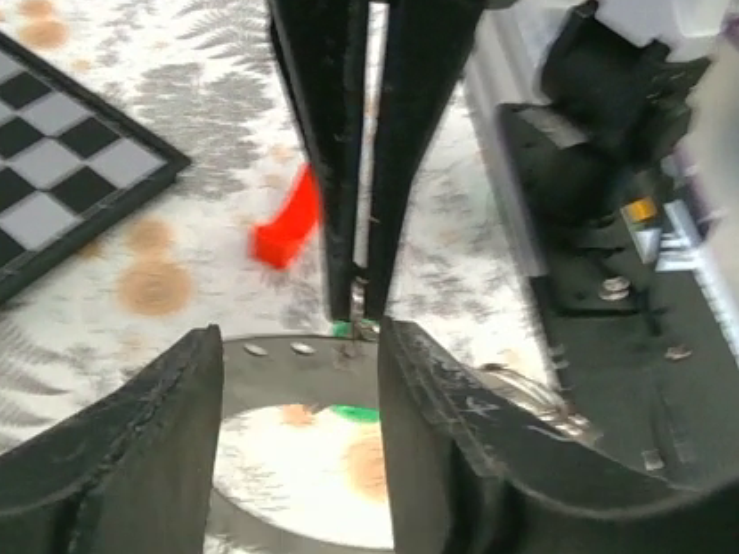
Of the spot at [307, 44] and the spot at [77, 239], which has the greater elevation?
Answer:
It's the spot at [307, 44].
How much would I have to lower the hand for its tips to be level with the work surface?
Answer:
The drop is 25.5 cm.
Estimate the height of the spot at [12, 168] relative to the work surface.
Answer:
Its height is 2.1 cm.
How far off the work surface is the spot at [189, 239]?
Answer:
It's 0.0 cm up.
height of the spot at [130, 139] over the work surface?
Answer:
It's 2.0 cm up.
